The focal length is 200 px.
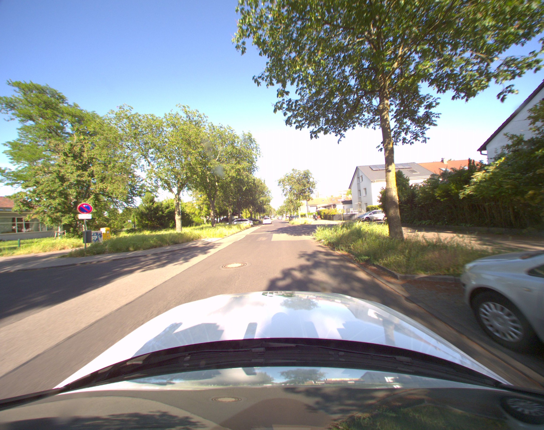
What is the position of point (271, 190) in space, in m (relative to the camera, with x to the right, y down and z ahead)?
(-1.27, -6.33, 56.41)

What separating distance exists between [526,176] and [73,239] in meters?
26.4

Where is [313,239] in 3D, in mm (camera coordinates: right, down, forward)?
(2309, 1570, 12620)

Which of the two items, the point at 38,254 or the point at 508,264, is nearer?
the point at 508,264

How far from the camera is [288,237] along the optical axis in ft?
47.3

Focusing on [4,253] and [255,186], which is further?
[255,186]

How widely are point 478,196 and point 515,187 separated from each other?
1.42 m

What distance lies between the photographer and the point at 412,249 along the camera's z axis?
17.9 feet

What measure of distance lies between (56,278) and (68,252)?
910 cm

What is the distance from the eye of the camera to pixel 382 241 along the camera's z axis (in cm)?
648

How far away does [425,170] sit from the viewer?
118ft

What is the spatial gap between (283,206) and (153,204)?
48716mm

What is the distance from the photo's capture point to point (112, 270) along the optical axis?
6.95 m

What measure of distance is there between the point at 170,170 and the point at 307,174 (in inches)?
936

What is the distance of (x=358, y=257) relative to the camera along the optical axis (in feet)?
19.8

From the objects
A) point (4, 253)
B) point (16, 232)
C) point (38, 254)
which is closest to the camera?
point (38, 254)

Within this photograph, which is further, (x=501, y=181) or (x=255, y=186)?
(x=255, y=186)

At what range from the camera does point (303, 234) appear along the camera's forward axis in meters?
16.4

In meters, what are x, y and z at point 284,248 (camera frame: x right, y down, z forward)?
(0.41, 1.57, 9.21)

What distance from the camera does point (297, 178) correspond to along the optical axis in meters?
33.5

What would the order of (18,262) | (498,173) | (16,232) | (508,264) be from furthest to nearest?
(16,232) → (18,262) → (498,173) → (508,264)

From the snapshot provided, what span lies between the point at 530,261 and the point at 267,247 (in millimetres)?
8641

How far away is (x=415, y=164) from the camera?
3827 centimetres
